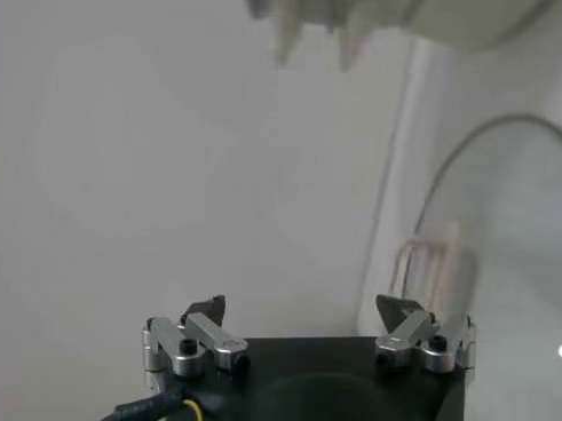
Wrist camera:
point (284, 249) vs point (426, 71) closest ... point (426, 71)
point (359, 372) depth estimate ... 14.8 cm
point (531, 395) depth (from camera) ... 22.2 cm
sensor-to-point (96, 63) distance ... 64.0 cm
